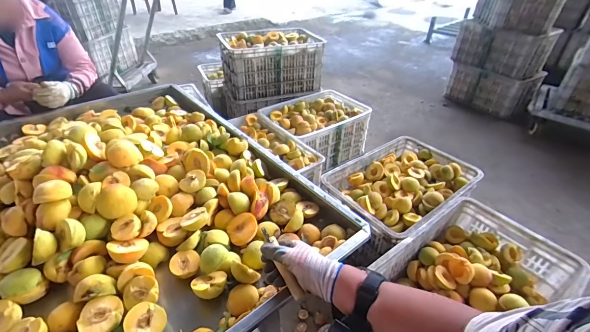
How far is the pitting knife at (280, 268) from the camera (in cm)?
53.3
